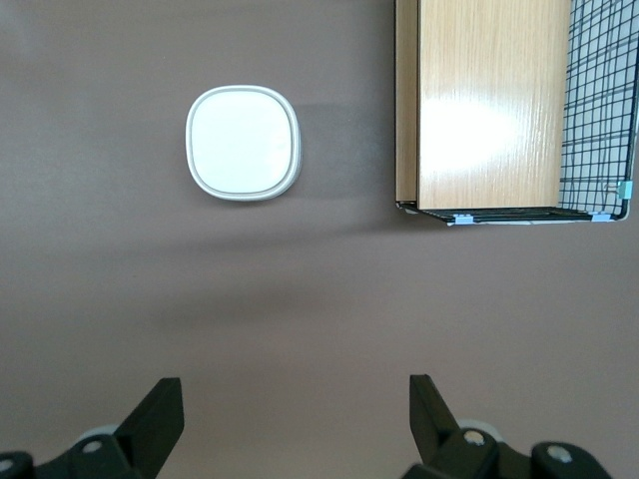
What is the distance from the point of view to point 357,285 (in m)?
0.606

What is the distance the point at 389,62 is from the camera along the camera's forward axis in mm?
556

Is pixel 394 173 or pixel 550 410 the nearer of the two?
pixel 394 173

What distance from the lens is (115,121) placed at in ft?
1.886

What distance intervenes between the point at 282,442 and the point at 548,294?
0.499 m

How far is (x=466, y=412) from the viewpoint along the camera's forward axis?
63.4cm

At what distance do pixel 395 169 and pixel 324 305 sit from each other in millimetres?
238

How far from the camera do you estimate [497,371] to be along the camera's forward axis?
2.044ft

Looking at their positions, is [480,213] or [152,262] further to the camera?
[152,262]

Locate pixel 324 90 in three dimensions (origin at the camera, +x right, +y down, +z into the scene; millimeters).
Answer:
(2, -221, 564)

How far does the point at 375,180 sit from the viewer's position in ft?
1.909

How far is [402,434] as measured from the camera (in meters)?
0.641

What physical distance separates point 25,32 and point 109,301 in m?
0.418

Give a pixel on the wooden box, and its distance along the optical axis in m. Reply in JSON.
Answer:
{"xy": [495, 105], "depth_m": 0.409}

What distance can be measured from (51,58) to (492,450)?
722 millimetres

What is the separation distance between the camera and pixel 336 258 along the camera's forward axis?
1.970 feet

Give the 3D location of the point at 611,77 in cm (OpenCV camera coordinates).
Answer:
(27.0, -15.3, 35.8)

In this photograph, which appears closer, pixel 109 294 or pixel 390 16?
pixel 390 16
